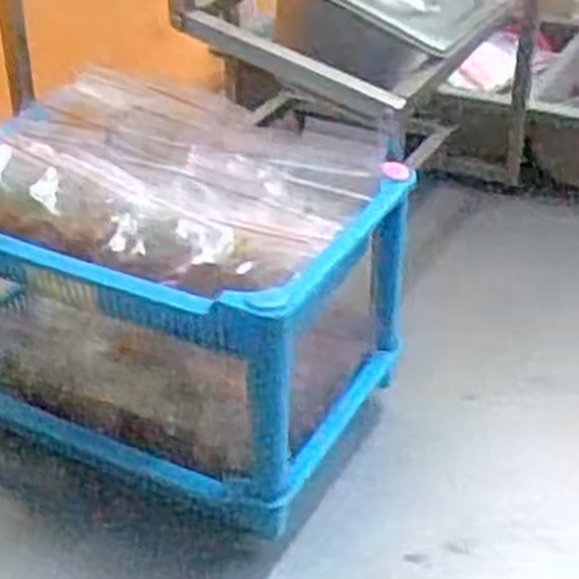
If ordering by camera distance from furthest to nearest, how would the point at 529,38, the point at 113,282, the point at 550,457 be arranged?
the point at 529,38
the point at 550,457
the point at 113,282

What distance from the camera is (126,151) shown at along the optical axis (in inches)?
28.98

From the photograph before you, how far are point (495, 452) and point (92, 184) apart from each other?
341 mm

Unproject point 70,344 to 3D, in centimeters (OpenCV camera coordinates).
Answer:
(-15.8, 4.0, 74.8)

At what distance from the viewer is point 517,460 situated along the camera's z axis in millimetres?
762

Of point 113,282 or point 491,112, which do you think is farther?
point 491,112

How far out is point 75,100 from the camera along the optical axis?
2.482 ft

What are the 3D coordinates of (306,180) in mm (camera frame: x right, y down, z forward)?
(12, -73, 702)

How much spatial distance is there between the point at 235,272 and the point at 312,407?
0.121 metres

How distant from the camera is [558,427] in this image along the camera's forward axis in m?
0.786

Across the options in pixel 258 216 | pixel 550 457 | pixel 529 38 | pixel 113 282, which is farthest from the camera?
pixel 529 38

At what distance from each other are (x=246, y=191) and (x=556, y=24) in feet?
2.348

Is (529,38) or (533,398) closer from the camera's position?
(533,398)

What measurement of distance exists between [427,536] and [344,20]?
0.379 m

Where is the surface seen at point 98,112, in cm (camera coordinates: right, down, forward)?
(-13.9, -13.0, 74.9)

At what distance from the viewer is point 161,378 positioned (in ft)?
2.439

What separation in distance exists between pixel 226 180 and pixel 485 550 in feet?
0.972

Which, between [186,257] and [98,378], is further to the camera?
[98,378]

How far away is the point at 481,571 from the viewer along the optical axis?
69.4cm

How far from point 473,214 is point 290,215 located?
0.420 metres

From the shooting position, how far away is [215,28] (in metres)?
0.732

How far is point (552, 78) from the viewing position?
114.5cm

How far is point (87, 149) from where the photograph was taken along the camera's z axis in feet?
2.387
